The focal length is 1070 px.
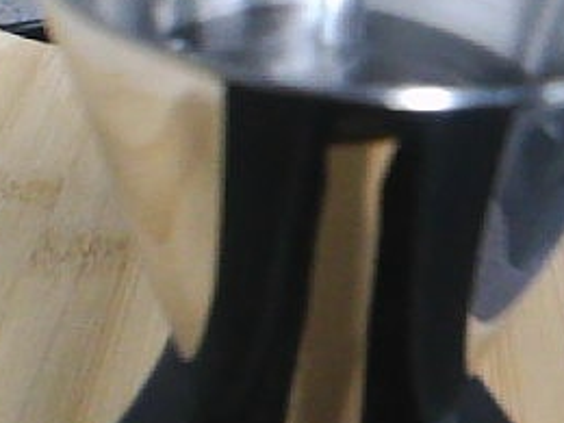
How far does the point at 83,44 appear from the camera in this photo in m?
0.081

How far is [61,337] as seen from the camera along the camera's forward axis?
0.219 m

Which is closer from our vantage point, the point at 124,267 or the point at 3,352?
the point at 3,352

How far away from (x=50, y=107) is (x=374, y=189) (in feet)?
0.732

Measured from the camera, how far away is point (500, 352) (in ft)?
0.749

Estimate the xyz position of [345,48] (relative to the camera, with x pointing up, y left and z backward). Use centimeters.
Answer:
(2.1, -0.8, -13.8)

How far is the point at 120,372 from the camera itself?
0.701 feet

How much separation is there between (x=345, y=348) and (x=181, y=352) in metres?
0.017

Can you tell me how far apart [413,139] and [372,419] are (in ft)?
0.091

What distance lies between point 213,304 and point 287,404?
0.010 meters

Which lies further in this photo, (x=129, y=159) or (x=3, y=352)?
(x=3, y=352)

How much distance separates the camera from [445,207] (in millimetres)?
72

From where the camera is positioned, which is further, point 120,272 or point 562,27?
point 120,272

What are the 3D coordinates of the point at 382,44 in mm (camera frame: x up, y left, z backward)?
(22, -13, -137)

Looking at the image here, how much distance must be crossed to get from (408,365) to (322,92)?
26 mm

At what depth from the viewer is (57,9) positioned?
0.091 m

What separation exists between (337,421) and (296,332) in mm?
10

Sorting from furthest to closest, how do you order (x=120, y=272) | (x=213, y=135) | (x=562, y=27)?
(x=120, y=272)
(x=562, y=27)
(x=213, y=135)

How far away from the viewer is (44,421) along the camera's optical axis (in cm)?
20.3

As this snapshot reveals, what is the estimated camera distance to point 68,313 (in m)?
0.225

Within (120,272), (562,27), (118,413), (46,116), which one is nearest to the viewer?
(562,27)

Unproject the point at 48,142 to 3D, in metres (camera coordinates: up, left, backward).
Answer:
(0.017, 0.058, -0.269)

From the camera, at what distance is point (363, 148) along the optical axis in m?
0.068
